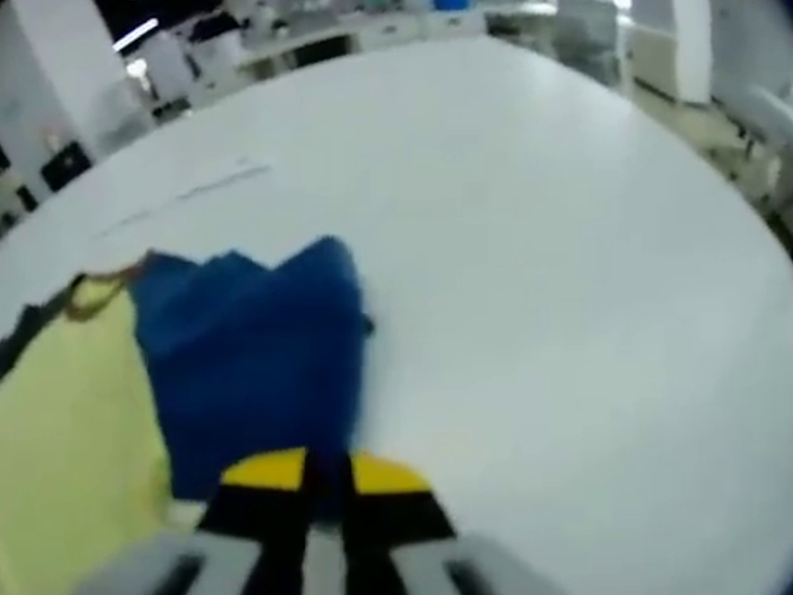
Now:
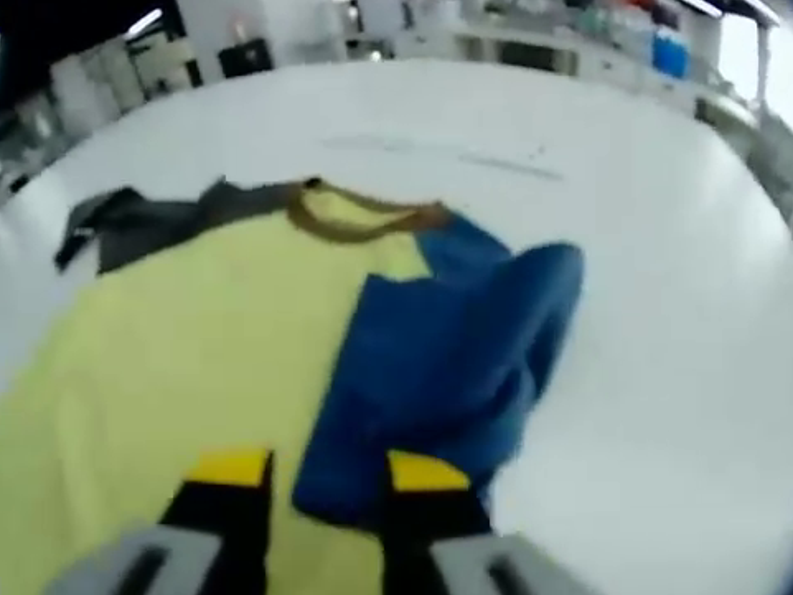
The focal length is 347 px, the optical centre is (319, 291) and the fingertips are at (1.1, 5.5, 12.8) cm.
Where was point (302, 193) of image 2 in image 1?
[71, 291]
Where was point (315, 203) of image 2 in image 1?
[77, 295]
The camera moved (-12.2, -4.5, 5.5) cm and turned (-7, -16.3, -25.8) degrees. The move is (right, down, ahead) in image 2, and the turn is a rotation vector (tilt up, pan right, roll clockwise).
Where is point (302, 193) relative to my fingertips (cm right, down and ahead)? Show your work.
Same point in image 1: (71, 291)
Lens distortion: too large to triangulate
Depth by eye ≈ 29.7 cm
Right of the camera ≈ -1.5 cm
Down from the camera ≈ -8.7 cm
From the fingertips = (right, down, depth) − fingertips = (-1.5, -8.7, 29.7) − (1.1, 5.5, 12.8) = (-2.6, -14.2, 16.9) cm
Would closing now pinch that exact spot? no
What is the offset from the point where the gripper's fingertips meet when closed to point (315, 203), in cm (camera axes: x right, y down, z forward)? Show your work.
Same point in image 1: (77, 295)
Lens distortion: too large to triangulate
Depth by eye ≈ 28.3 cm
Right of the camera ≈ -0.3 cm
Down from the camera ≈ -7.4 cm
From the fingertips = (right, down, depth) − fingertips = (-0.3, -7.4, 28.3) − (1.1, 5.5, 12.8) = (-1.4, -12.9, 15.5) cm
Would closing now pinch that exact spot? no
